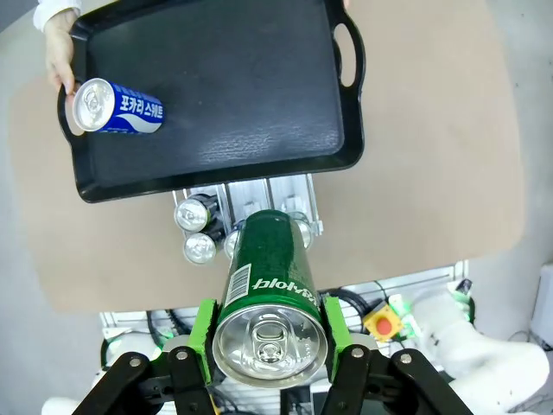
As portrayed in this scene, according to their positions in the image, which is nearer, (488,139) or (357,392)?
(357,392)

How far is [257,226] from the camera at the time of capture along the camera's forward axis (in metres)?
0.194

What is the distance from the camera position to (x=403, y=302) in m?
0.750

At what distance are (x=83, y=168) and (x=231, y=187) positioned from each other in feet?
0.858

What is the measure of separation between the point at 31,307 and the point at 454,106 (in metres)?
2.597

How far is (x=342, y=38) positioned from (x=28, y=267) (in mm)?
2248

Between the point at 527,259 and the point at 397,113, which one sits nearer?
the point at 397,113

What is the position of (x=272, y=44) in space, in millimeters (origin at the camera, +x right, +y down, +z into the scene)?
(-6, -219, 364)

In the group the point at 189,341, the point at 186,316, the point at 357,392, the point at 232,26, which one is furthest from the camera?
the point at 186,316

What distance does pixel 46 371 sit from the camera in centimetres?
184.2

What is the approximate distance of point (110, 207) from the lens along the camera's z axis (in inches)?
23.32

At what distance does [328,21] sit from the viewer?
1.164 feet

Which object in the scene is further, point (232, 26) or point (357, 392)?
point (232, 26)

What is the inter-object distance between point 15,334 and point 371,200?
280.3 centimetres

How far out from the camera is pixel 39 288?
1.680 meters

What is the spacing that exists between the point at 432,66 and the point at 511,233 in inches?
15.68

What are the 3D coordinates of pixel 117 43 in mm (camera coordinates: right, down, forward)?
(-232, -248, 368)

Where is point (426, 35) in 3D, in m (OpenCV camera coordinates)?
(0.293, -0.353, 0.498)

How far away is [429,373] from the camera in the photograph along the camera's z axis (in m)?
0.084

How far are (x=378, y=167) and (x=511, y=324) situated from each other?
1.871 metres

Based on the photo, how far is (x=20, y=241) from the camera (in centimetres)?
161.7

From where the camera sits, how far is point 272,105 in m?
0.381

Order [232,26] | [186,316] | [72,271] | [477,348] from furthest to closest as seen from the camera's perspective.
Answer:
[186,316], [72,271], [477,348], [232,26]
